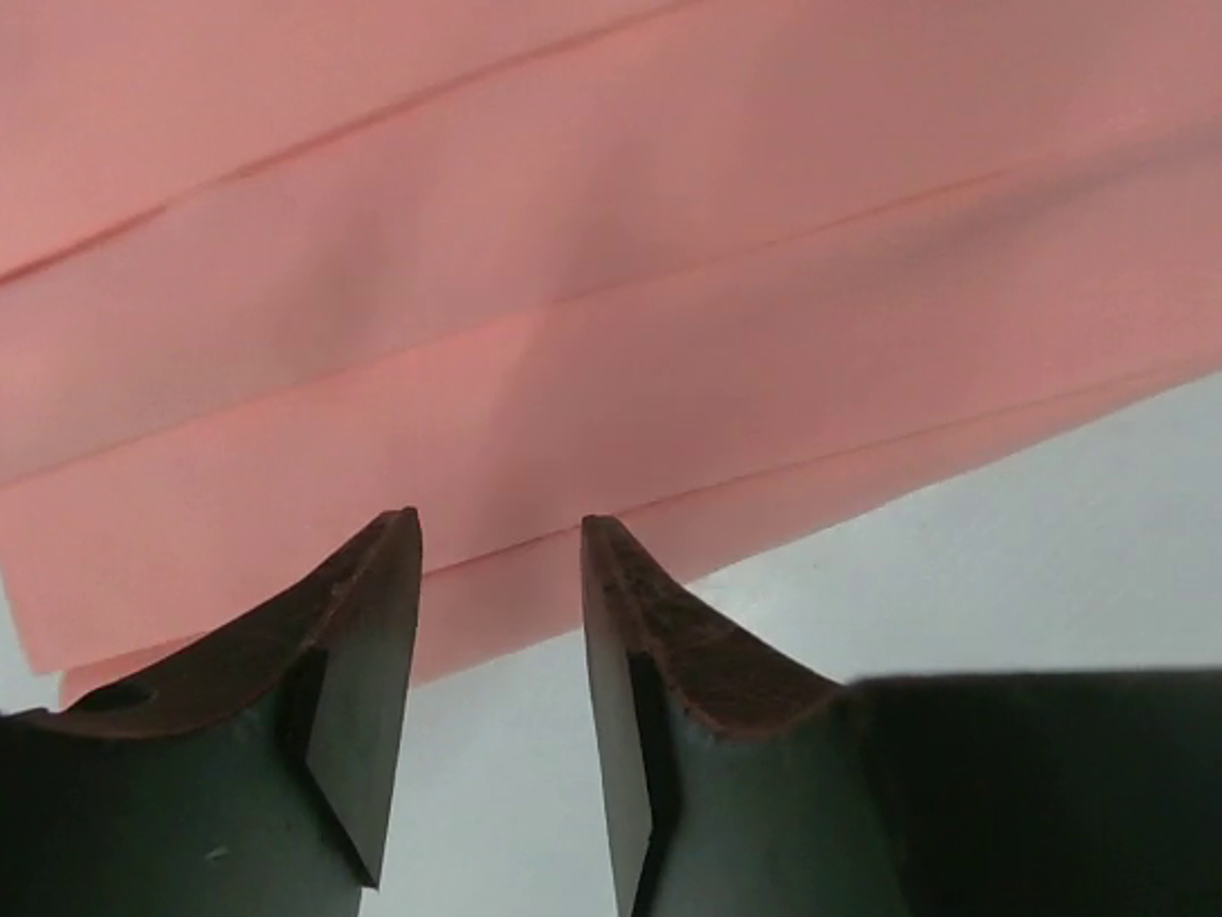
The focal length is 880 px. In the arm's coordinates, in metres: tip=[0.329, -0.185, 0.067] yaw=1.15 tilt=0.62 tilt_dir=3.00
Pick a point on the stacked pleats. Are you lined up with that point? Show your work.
Stacked pleats: pixel (526, 241)
Spot straight below the gripper: (550, 439)
Error right in the image ≈ -0.005 m
Error up in the image ≈ 0.044 m
Image right, in the arm's axes = (cos(yaw), sin(yaw)) = (cos(1.15), sin(1.15)) = (0.408, 0.913)
Image up, in the arm's axes = (-sin(yaw), cos(yaw)) = (-0.913, 0.408)
Move = error right · image right + error up · image up = -0.005 · (0.408, 0.913) + 0.044 · (-0.913, 0.408) = (-0.042, 0.013) m
New position = tip + move = (0.329, -0.185) + (-0.042, 0.013) = (0.287, -0.172) m
Length of the move = √((-0.042)² + 0.013²) = 0.044 m
Lined up (within 0.02 m)? 0.044 ≥ 0.02, so no
